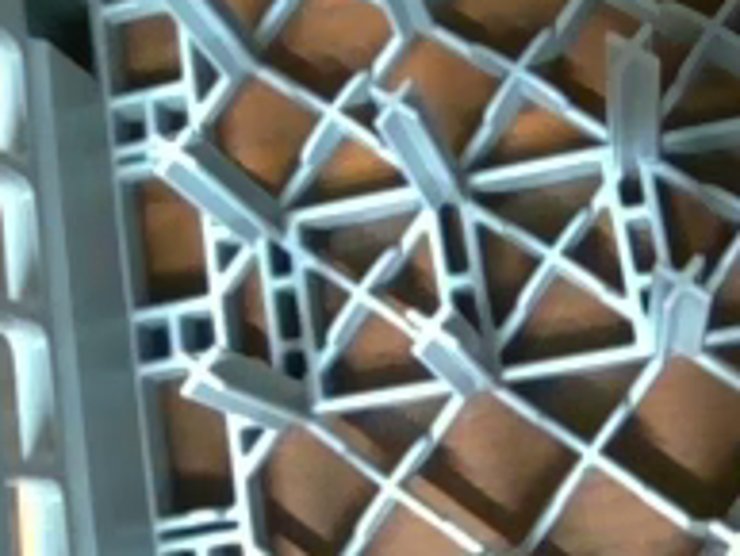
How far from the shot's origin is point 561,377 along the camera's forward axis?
33.9cm

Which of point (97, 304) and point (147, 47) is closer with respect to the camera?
point (97, 304)

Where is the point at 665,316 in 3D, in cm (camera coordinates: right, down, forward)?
(7.4, 1.0, 31.8)

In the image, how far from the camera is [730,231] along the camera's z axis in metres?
0.336

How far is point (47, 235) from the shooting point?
325 mm

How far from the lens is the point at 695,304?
316 mm

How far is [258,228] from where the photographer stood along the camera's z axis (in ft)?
1.145

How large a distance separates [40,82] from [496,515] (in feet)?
0.563

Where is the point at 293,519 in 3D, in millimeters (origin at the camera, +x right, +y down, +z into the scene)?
(-22, 68, 350)

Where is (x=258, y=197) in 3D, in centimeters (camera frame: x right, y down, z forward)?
(-3.2, -2.3, 35.1)

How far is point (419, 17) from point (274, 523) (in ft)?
0.487

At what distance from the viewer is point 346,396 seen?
0.345 metres

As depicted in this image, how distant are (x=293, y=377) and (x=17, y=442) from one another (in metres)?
0.082

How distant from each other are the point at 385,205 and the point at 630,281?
71 millimetres

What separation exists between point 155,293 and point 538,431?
4.68 inches

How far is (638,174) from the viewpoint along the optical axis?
1.114ft

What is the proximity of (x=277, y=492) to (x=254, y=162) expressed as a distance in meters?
0.097

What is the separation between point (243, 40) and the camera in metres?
0.358

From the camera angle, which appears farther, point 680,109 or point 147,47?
point 147,47

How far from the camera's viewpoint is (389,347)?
34.9 cm
